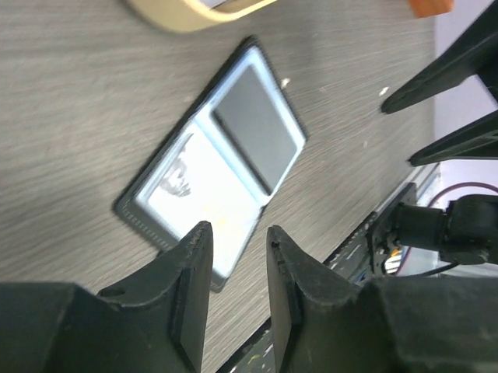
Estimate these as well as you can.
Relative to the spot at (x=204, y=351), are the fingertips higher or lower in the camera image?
higher
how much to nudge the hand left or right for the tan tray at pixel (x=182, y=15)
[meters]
left: 0.027 meters
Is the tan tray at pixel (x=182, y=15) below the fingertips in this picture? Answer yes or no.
no
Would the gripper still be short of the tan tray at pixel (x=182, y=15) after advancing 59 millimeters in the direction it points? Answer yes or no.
yes
